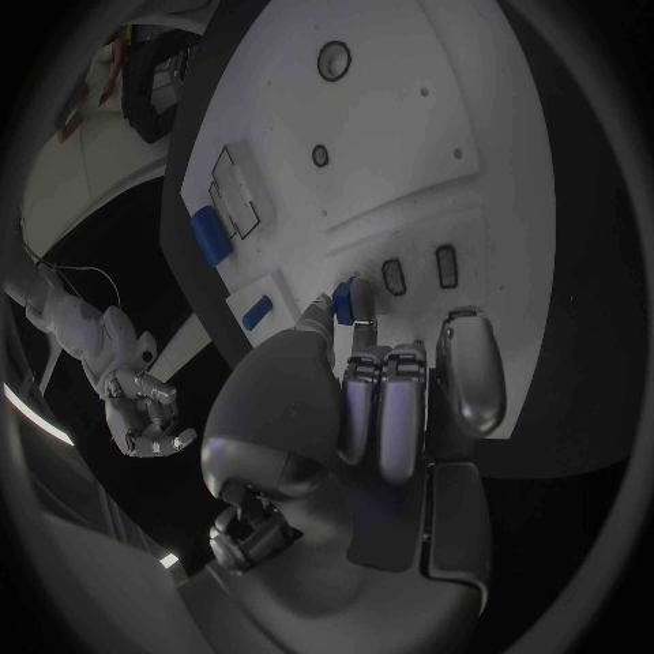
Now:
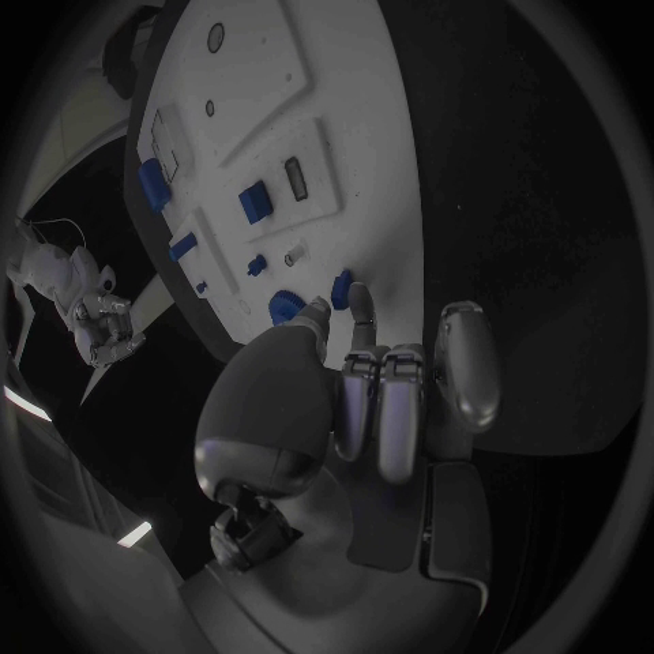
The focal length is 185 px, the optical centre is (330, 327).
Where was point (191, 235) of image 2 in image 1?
[265, 298]
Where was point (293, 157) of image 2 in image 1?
[449, 244]
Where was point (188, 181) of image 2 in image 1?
[262, 238]
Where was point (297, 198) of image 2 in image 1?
[443, 285]
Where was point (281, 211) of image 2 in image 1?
[418, 295]
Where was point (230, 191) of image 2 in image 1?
[343, 261]
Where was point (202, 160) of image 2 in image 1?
[290, 216]
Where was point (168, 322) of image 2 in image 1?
[205, 363]
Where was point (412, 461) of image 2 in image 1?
on the gripper
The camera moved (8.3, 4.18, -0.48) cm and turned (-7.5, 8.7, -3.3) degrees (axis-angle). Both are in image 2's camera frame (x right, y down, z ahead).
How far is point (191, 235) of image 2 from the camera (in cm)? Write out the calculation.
In image 1: (265, 298)
Lens distortion: too large to triangulate
Depth ≈ 19.3 cm
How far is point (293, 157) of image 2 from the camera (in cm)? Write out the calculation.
In image 1: (449, 244)
Lens distortion: too large to triangulate
Depth ≈ 10.1 cm
